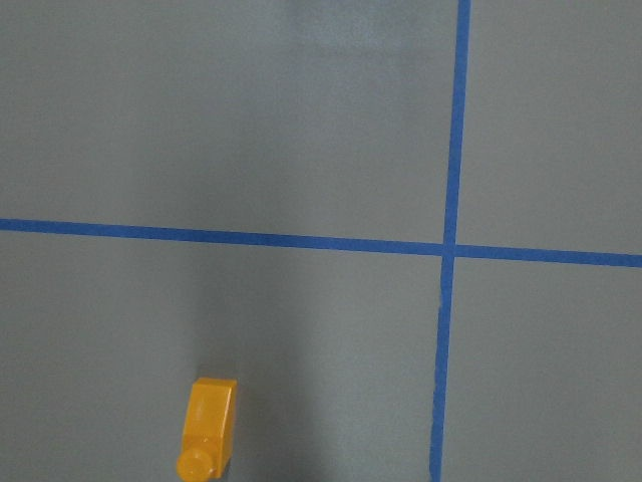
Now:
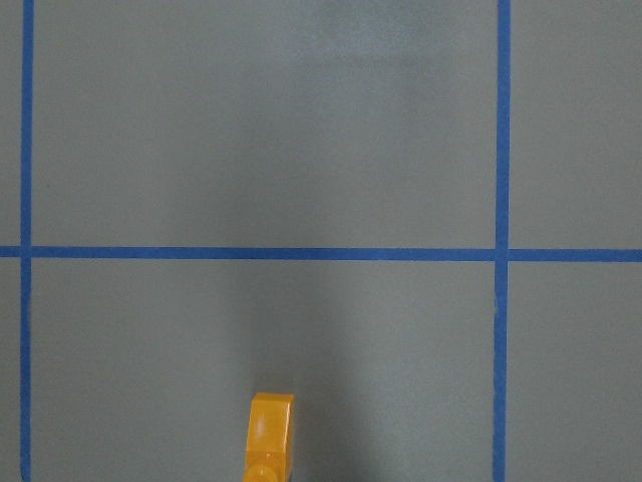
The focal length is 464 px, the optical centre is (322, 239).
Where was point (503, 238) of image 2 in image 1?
[450, 233]
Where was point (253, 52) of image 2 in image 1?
[214, 33]
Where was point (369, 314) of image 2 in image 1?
[317, 303]
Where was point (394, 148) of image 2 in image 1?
[351, 139]
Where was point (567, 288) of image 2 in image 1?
[509, 286]
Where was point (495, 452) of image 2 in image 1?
[432, 444]
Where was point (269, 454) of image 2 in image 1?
[206, 438]
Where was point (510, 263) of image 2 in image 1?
[456, 259]
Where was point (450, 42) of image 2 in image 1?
[411, 39]
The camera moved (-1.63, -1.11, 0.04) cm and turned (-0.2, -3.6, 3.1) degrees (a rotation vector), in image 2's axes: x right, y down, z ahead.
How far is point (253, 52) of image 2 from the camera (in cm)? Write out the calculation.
Same point in image 1: (214, 33)
Lens distortion: small
Without the rotation = (214, 33) rotated by (0.2, 3.6, -3.1) degrees = (233, 39)
Parallax in x = 233 - 253 = -20 px
Pixels from centre = 233 - 322 = -89 px
Depth = (focal length * move right - pixels from centre * move ahead) / parallax = (464 * (-1.63) - (-89) * 0.04) / (-20) = (-756.32 - (-3.56)) / (-20) = -752.76 / (-20) = 37.6 cm
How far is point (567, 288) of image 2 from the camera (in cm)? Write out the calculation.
Same point in image 1: (509, 286)
Lens distortion: small
Without the rotation = (509, 286) rotated by (0.2, 3.6, -3.1) degrees = (546, 274)
Parallax in x = 546 - 567 = -21 px
Pixels from centre = 546 - 322 = 224 px
Depth = (focal length * move right - pixels from centre * move ahead) / parallax = (464 * (-1.63) - 224 * 0.04) / (-21) = (-756.32 - 8.96) / (-21) = -765.28 / (-21) = 36.4 cm
